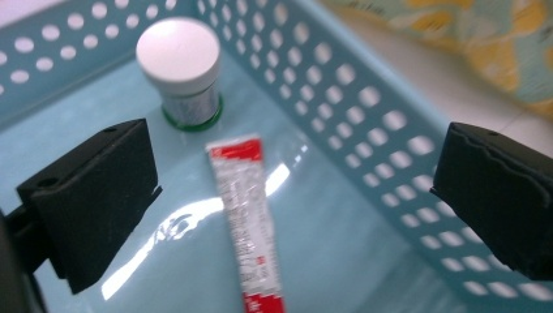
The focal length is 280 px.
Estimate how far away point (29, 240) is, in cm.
5.2
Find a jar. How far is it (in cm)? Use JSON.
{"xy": [181, 68], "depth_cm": 13.6}
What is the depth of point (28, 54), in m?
0.161
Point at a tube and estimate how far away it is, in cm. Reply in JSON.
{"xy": [247, 221], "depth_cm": 15.2}
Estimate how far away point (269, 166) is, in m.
0.179
